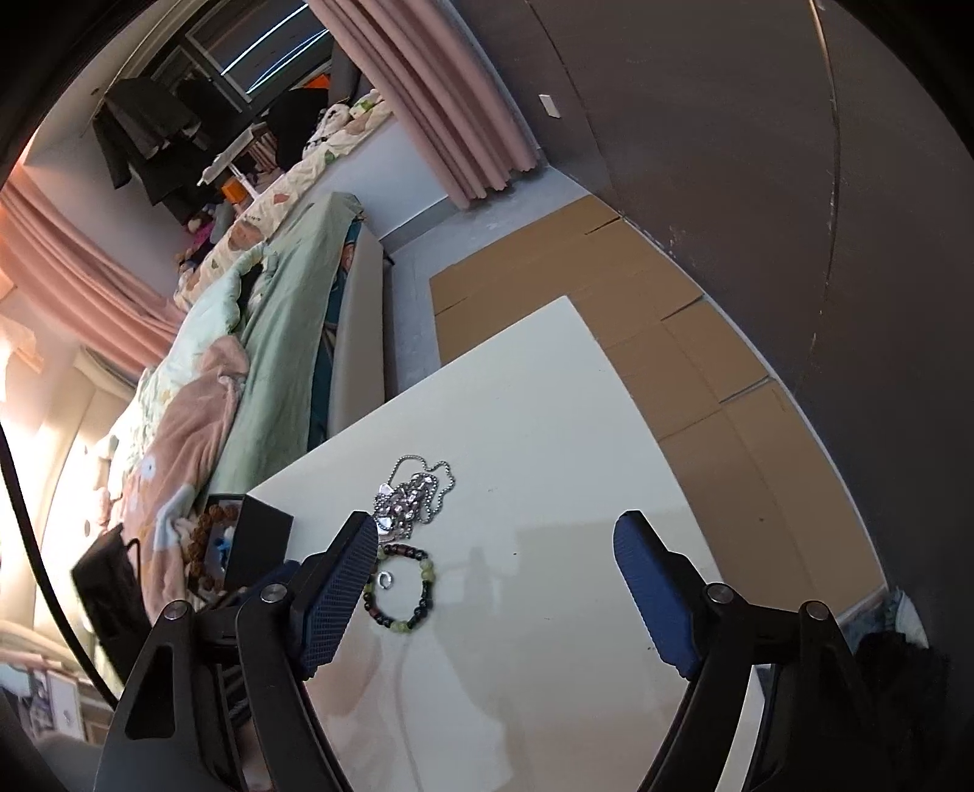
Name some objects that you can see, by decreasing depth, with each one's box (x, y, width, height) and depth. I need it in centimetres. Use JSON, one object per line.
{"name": "brown cardboard sheet", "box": [431, 198, 452, 415], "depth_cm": 47.3}
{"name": "black box", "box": [190, 494, 103, 105], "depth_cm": 28.2}
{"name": "silver chain necklace", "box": [373, 454, 83, 89], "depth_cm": 25.9}
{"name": "beaded bracelet", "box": [363, 544, 72, 89], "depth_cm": 22.5}

